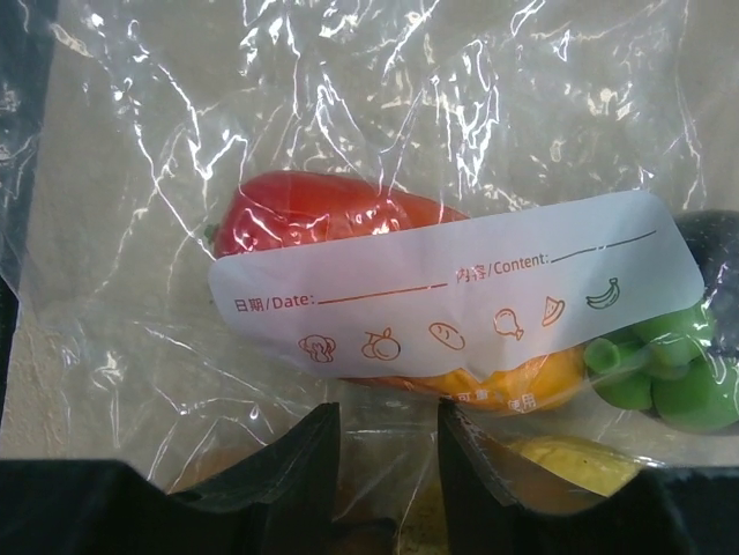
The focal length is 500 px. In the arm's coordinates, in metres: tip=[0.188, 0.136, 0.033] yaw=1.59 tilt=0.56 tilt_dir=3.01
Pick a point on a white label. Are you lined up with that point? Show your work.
White label: at (475, 295)
Where the gripper would land: (380, 383)
Gap right in the image ≈ 0.019 m
Gap up in the image ≈ 0.039 m
Image right, in the arm's axes = (cos(yaw), sin(yaw)) = (cos(1.59), sin(1.59)) = (-0.019, 1.000)
Image up, in the arm's axes = (-sin(yaw), cos(yaw)) = (-1.000, -0.019)
Move = gap right × image right + gap up × image up = 0.019 × (-0.019, 1.000) + 0.039 × (-1.000, -0.019) = (-0.039, 0.018) m
Target = tip + move = (0.188, 0.136) + (-0.039, 0.018) = (0.149, 0.154) m
Length of the move = √((-0.039)² + 0.018²) = 0.043 m
Lined up (within 0.02 m)? 0.043 ≥ 0.02, so no
